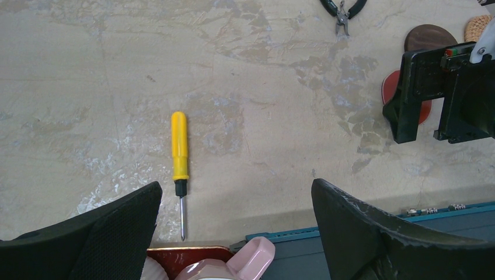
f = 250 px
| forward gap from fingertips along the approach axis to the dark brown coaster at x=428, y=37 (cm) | 29.2 |
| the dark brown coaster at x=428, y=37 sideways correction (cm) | right by 27.9 |
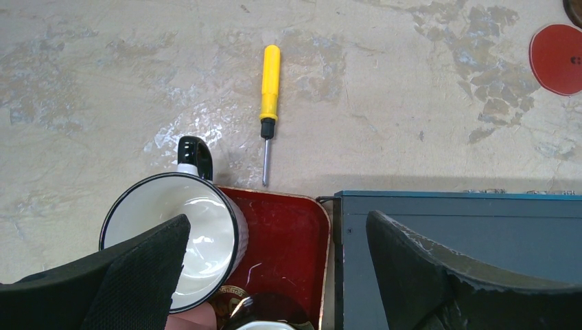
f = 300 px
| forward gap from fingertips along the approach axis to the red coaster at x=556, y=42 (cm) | 25.3 |
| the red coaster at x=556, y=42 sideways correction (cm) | right by 31.1 |
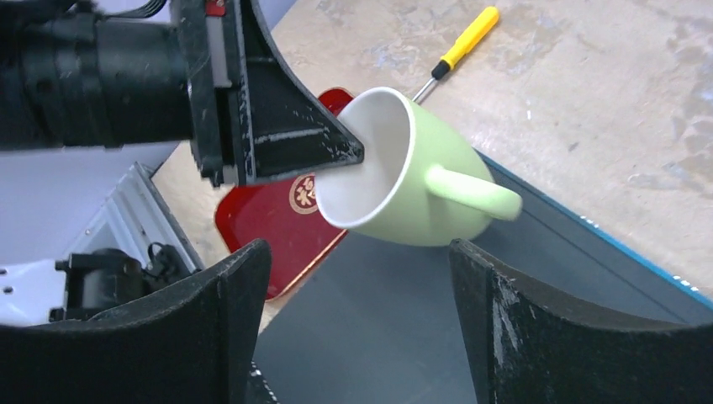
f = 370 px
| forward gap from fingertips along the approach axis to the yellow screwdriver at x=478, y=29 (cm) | 32.0 |
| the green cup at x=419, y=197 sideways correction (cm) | right by 3.0 |
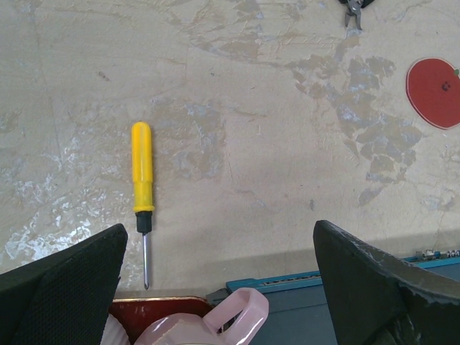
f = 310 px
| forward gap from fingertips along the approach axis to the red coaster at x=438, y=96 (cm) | 23.0 |
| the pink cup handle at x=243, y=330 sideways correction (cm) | right by 1.1 |
